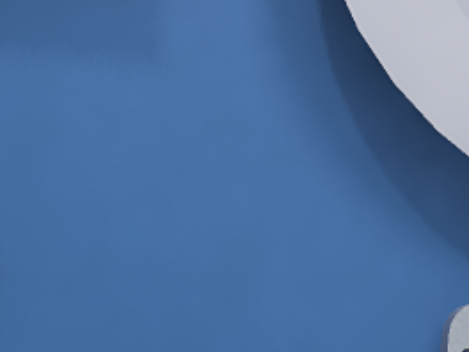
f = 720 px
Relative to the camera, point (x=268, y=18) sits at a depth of 19 centimeters.
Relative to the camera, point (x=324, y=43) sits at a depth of 20 centimeters.
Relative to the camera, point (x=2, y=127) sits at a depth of 17 centimeters.
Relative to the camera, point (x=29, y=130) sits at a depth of 17 centimeters.
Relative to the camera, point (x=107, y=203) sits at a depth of 17 centimeters.
